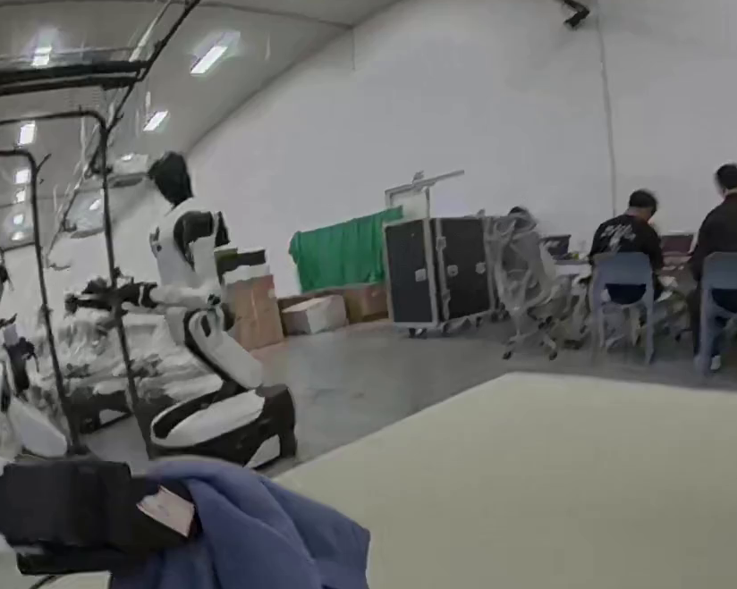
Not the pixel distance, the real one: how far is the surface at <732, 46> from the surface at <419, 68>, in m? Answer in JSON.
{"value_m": 4.77}

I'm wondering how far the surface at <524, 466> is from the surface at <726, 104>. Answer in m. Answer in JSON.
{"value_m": 5.66}

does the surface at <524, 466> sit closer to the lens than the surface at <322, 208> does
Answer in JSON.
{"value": true}

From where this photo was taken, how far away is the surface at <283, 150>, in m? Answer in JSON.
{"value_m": 11.02}

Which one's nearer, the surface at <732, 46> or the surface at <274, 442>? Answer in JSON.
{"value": "surface at <274, 442>"}

